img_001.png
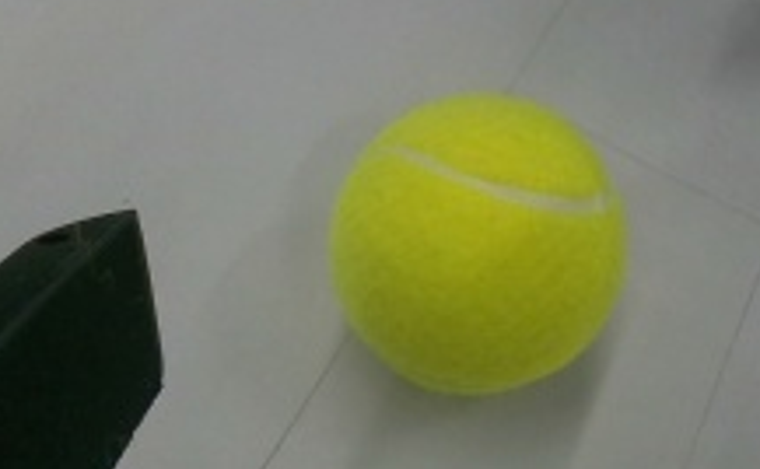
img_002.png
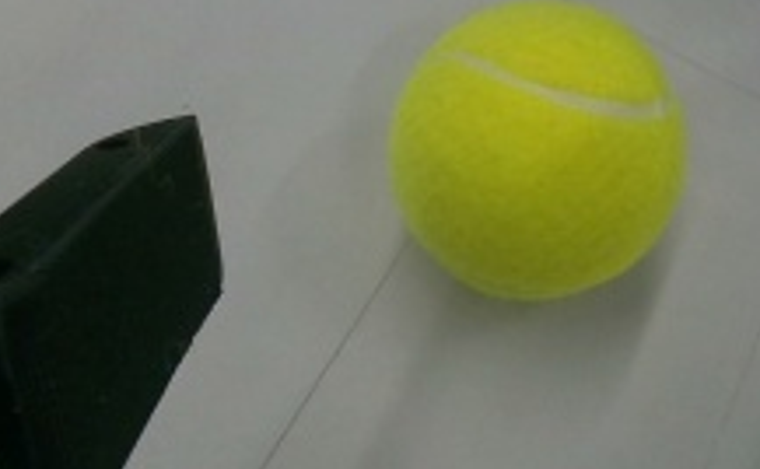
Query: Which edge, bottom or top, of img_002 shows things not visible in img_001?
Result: bottom
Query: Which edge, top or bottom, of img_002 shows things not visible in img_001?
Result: bottom
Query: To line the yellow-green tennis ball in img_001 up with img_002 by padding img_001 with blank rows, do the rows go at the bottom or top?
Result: bottom
